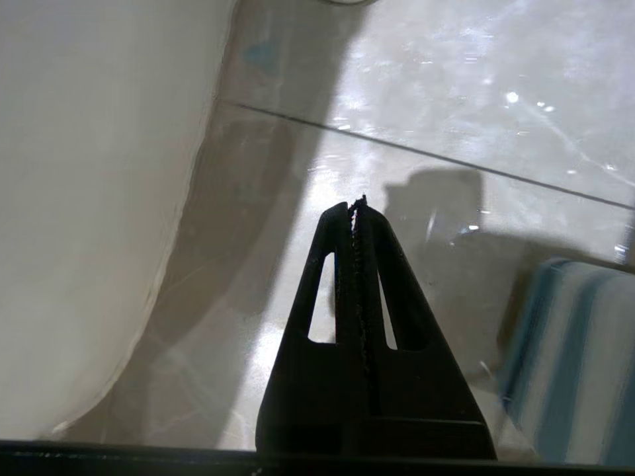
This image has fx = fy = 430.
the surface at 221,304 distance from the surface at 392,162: 6.5 inches
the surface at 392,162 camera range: 11.7 inches
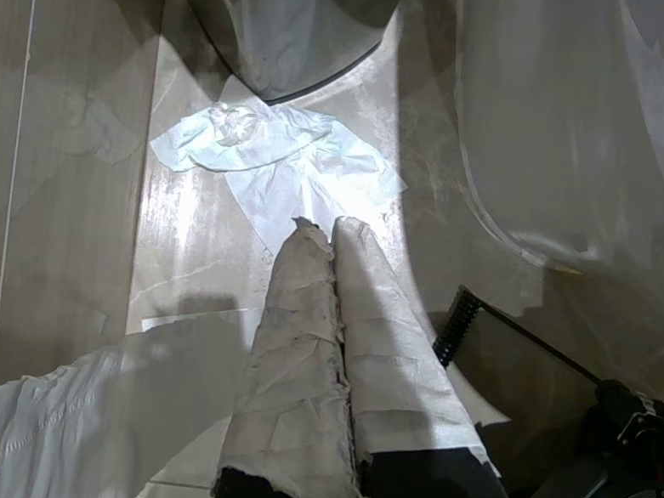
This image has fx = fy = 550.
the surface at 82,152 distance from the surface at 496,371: 19.2 inches
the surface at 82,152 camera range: 16.7 inches
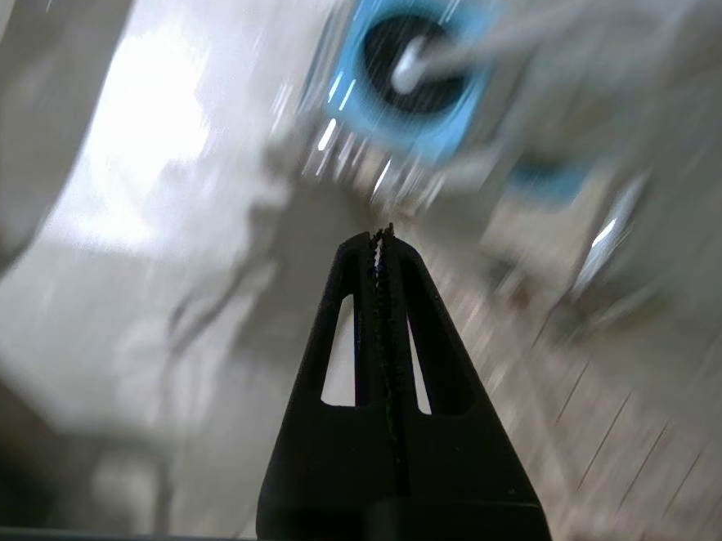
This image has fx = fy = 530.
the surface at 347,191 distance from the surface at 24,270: 12.7 inches
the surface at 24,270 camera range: 18.7 inches
